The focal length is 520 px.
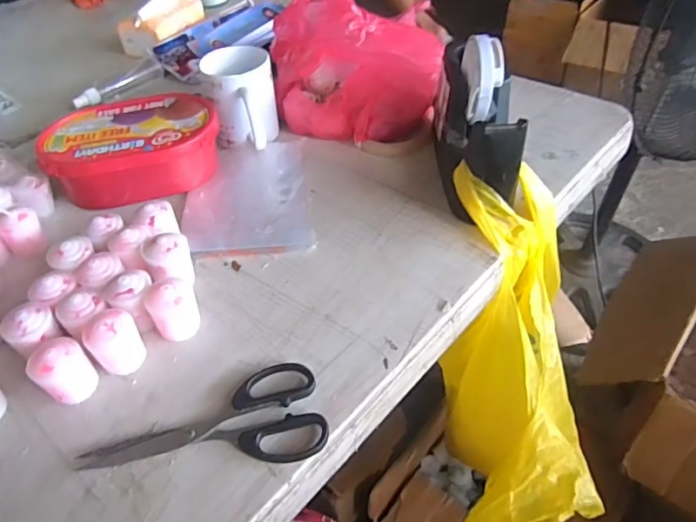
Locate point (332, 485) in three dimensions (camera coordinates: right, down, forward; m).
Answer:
(-0.023, 0.328, 0.752)

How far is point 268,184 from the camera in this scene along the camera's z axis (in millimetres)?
569

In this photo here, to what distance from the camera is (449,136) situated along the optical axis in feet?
1.75

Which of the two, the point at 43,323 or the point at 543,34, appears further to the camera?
the point at 543,34

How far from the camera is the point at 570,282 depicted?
136.3 cm

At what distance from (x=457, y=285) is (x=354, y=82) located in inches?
10.60

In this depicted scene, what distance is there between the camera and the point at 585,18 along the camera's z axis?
205.9 cm

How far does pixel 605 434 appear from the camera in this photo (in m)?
0.88

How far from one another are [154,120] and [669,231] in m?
1.53

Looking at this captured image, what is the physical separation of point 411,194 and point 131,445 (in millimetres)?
357

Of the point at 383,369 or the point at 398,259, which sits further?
the point at 398,259

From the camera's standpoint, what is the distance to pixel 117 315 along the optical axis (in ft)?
1.29

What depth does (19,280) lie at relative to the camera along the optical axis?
0.49 meters

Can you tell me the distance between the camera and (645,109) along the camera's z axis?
105.6 cm

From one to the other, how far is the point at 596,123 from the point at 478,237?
0.841ft

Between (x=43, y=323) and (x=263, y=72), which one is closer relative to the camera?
(x=43, y=323)

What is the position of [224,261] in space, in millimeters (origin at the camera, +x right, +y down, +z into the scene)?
(-119, 0, 487)

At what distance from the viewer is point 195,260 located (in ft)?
1.59

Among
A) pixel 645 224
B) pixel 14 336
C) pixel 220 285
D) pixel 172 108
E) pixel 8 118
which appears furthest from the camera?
pixel 645 224

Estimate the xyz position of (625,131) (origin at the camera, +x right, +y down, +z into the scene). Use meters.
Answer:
(0.323, -0.151, 0.631)

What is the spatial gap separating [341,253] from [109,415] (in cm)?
24.1

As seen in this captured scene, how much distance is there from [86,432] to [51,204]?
0.29 m

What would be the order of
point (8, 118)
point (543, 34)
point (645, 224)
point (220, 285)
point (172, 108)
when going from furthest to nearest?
point (543, 34), point (645, 224), point (8, 118), point (172, 108), point (220, 285)
